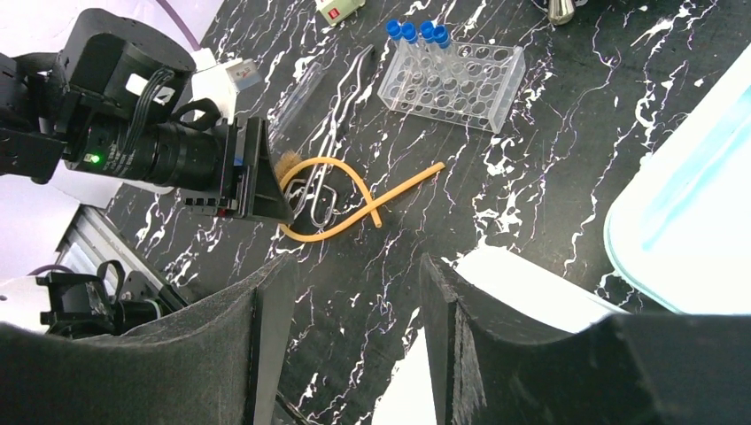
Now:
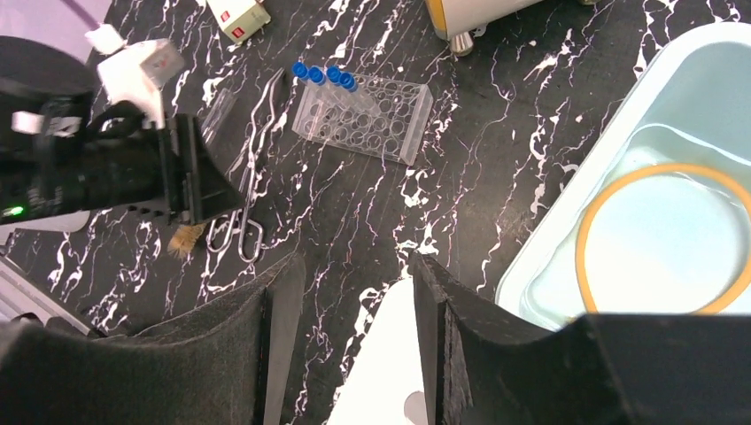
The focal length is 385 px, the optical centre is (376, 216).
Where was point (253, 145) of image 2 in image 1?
[336, 114]
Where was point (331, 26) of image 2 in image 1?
[424, 5]
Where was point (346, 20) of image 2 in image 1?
[439, 0]
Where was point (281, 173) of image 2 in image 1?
[360, 141]
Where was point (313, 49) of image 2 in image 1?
hidden
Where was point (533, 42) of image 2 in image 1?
[644, 8]
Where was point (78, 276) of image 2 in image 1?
[161, 235]
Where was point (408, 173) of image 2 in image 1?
[493, 141]
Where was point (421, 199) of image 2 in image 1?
[505, 168]
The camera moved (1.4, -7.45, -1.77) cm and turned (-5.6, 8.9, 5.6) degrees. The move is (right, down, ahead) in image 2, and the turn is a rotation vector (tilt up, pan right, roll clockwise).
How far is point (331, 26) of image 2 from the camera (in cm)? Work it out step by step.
In image 1: (424, 5)
Lens distortion: small
Without the rotation = (424, 5) rotated by (5.6, -8.9, -5.6) degrees = (341, -47)
Parallax in y = -47 - 26 = -73 px
Pixels from centre = -47 - 216 = -263 px
Depth = (focal length × move down - pixels from centre × move ahead) / parallax = (385 × (-7.45) - (-263) × (-1.77)) / (-73) = (-2868.25 - 465.51) / (-73) = -3333.76 / (-73) = 45.7 cm
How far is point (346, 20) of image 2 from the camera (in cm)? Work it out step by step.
In image 1: (439, 0)
Lens distortion: small
Without the rotation = (439, 0) rotated by (5.6, -8.9, -5.6) degrees = (356, -53)
Parallax in y = -53 - 20 = -73 px
Pixels from centre = -53 - 216 = -269 px
Depth = (focal length × move down - pixels from centre × move ahead) / parallax = (385 × (-7.45) - (-269) × (-1.77)) / (-73) = (-2868.25 - 476.13) / (-73) = -3344.38 / (-73) = 45.8 cm
